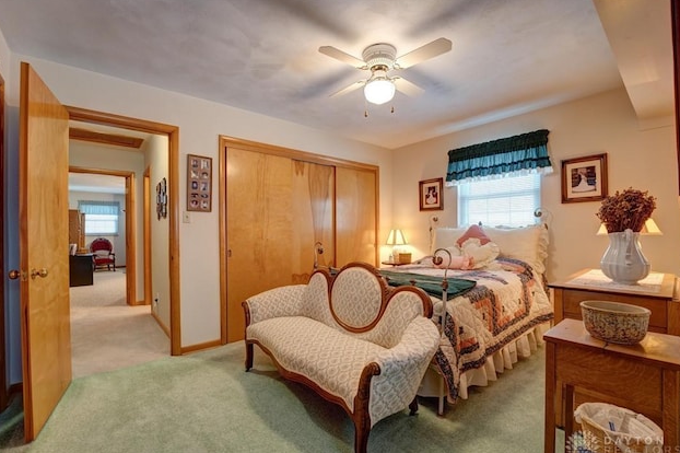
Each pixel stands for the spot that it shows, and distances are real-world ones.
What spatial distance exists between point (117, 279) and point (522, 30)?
8.98m

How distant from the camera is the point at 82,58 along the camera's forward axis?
232 cm

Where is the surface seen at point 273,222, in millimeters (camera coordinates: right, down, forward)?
(-778, -45, 3616)

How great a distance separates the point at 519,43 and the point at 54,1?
2910 mm

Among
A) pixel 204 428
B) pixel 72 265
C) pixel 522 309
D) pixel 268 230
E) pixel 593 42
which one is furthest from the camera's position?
pixel 72 265

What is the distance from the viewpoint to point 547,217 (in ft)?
11.0

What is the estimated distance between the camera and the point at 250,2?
1750 mm

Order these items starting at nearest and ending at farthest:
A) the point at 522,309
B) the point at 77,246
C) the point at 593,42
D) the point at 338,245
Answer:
1. the point at 593,42
2. the point at 522,309
3. the point at 338,245
4. the point at 77,246

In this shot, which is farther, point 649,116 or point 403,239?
point 403,239

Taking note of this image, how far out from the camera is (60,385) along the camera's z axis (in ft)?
6.88

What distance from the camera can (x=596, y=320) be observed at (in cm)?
116

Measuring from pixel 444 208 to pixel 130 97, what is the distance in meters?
3.77

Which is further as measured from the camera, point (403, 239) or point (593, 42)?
point (403, 239)

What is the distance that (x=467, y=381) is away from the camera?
2.11 metres

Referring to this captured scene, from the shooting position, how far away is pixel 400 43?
7.03 feet

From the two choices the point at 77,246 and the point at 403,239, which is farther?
the point at 77,246

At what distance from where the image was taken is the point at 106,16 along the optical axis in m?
1.87

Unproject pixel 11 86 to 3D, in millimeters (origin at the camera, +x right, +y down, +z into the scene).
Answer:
(-2310, -981, 2148)

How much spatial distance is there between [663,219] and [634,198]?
154cm

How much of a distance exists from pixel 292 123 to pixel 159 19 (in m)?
1.95

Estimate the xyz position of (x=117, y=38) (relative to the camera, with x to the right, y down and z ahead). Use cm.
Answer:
(-151, -128, 208)

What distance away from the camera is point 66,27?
6.47 ft

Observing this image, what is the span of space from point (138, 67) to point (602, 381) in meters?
3.43
